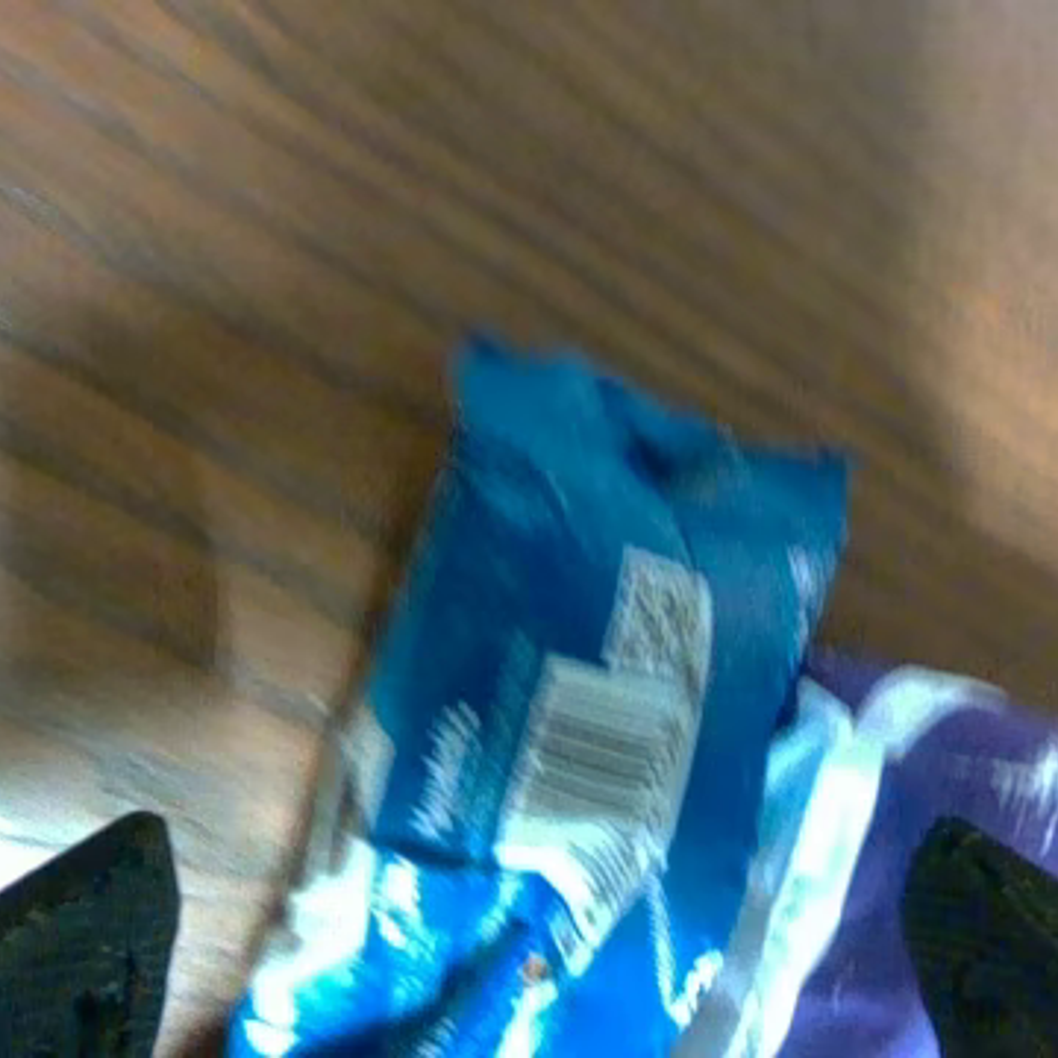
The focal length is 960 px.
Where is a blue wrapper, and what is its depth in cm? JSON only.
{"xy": [512, 906], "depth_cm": 10.6}
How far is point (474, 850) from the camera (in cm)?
10.2
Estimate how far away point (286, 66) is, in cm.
10.6
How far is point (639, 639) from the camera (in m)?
0.10
